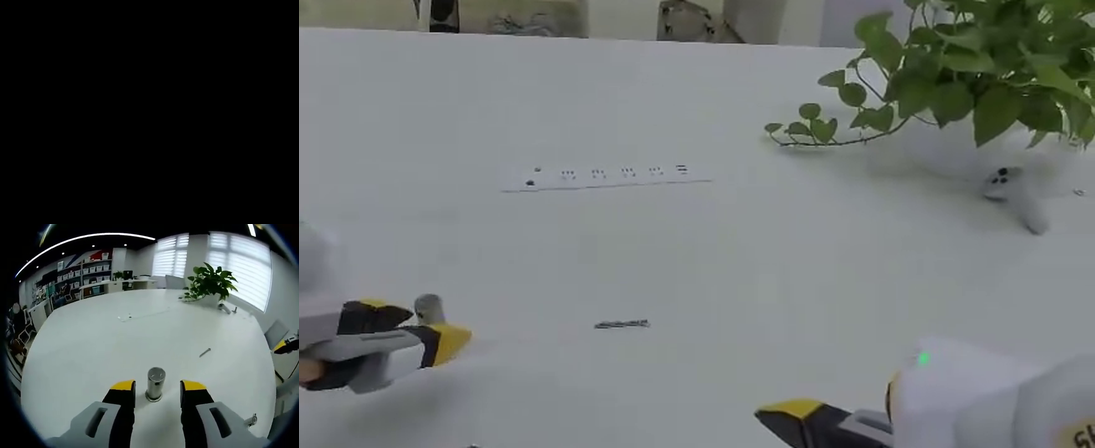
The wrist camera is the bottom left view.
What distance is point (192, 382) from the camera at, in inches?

3.6 inches

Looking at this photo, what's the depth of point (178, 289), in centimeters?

124.4 centimeters

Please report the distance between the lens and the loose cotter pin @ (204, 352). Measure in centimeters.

23.0 centimeters

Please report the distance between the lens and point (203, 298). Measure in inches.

27.6 inches

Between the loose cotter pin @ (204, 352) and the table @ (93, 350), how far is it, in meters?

0.274 meters

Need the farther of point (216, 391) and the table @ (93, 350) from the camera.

the table @ (93, 350)

